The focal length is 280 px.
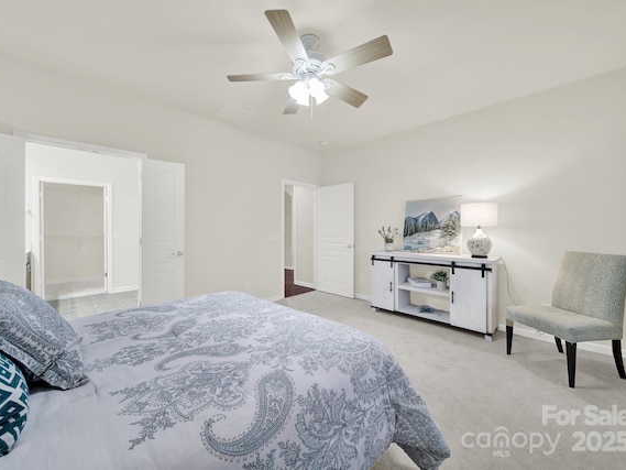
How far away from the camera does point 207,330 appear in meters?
1.43

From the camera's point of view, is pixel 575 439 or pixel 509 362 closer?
pixel 575 439

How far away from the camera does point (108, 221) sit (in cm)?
506

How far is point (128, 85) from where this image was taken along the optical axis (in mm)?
2815

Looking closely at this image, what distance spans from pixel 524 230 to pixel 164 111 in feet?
14.5

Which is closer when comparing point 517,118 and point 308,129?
point 517,118

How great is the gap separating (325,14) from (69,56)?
2243mm

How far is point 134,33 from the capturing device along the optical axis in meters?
2.08

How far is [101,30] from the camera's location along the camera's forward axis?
204 cm

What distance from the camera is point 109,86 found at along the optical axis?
9.31ft

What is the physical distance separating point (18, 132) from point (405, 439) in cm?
378

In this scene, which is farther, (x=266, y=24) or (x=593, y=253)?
(x=593, y=253)

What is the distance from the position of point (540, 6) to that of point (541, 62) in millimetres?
793

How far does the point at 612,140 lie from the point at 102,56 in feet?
15.5

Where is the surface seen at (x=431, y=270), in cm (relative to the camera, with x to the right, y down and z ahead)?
(165, 49, 392)

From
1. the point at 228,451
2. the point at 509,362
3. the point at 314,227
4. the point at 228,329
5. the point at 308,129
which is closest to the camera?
the point at 228,451

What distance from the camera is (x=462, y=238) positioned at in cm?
365

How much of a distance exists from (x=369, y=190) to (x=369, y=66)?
2318 mm

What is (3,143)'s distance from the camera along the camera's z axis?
2256 mm

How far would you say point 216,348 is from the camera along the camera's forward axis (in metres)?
1.23

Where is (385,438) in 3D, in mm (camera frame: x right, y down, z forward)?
(310, 879, 1206)

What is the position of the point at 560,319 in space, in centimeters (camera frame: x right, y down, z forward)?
(193, 66, 224)

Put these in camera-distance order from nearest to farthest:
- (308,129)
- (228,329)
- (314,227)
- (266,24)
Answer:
(228,329), (266,24), (308,129), (314,227)
